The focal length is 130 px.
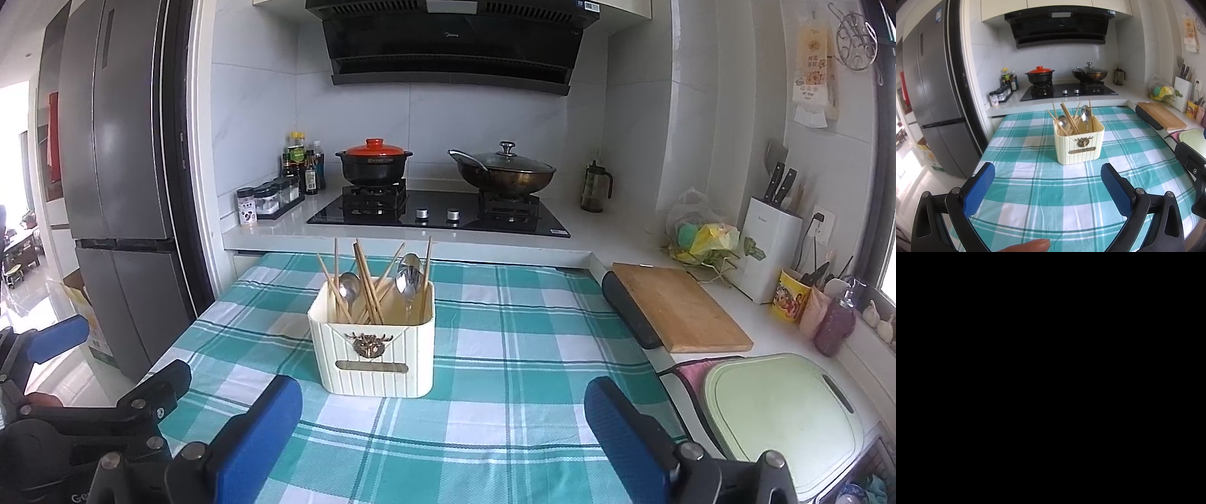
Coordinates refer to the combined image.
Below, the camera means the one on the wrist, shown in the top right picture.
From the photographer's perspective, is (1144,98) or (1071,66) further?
(1071,66)

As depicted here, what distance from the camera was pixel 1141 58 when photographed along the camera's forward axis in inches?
29.10

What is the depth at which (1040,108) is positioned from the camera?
819mm

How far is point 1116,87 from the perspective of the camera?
3.437 feet

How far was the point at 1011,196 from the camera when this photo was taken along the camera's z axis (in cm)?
33.2

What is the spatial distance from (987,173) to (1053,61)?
1.306m

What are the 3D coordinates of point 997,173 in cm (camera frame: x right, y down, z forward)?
(-19.7, 17.5, 41.7)

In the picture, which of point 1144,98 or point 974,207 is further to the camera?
point 1144,98

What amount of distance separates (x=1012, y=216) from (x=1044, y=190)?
12.8cm

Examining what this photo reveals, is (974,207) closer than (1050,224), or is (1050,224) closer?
(974,207)

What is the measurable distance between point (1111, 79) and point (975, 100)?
1347 millimetres

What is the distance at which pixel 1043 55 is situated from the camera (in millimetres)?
1154

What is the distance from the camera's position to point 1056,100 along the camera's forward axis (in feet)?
2.768

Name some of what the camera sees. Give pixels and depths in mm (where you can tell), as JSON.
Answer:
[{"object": "teal checked tablecloth", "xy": [1040, 189], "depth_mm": 356}, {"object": "cream ribbed utensil holder", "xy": [1079, 145], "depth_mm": 388}, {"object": "grey fridge", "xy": [935, 98]}]

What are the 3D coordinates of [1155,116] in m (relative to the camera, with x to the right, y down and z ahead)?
(0.566, -0.054, 0.512)

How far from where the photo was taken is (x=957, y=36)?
0.470m

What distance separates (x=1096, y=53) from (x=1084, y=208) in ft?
4.490

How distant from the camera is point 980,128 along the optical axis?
817 millimetres
